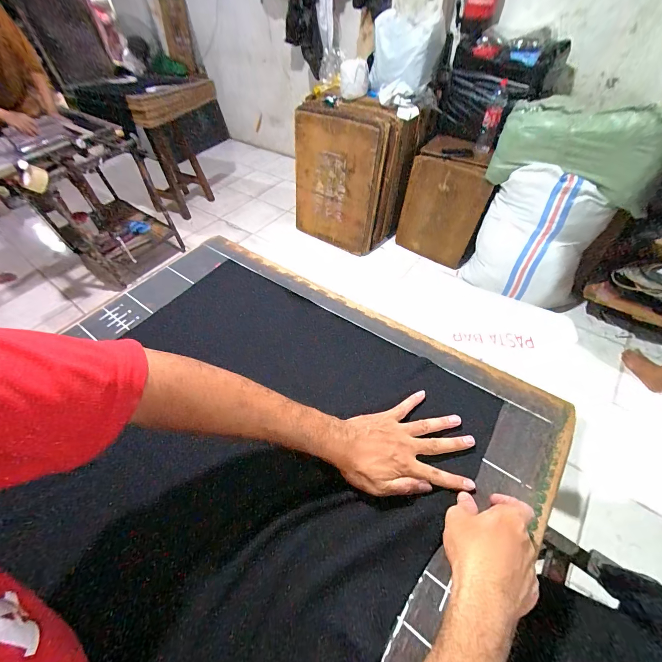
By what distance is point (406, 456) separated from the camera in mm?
384

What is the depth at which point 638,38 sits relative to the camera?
56.25 inches

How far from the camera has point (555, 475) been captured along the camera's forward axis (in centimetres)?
38.7

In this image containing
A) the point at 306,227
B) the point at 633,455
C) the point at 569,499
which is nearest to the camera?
the point at 569,499

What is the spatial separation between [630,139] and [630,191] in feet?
0.663

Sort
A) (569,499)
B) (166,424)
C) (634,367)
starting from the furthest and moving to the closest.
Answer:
(634,367) → (569,499) → (166,424)

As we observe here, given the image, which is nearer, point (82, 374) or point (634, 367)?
point (82, 374)

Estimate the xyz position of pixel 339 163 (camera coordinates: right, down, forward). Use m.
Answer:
(0.053, -1.077, 1.980)

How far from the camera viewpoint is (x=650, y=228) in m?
1.589

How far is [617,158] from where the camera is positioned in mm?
1303

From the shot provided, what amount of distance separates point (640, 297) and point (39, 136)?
317.3 centimetres

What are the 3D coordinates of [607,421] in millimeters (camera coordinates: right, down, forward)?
(1262, 412, 1406)

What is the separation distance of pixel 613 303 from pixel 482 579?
78.63 inches

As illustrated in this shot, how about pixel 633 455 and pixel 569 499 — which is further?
pixel 633 455

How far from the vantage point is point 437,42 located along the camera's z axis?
1.623 metres

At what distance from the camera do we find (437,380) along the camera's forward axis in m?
0.485

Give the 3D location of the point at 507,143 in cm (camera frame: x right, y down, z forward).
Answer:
(85.0, -90.0, 148.4)

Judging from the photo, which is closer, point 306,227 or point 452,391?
point 452,391

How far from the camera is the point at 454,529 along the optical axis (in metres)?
0.287

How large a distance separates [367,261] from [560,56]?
1.409 meters

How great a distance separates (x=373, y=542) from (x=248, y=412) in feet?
0.699

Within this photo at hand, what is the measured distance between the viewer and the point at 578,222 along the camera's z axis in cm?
140.8

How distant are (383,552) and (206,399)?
26.5 cm
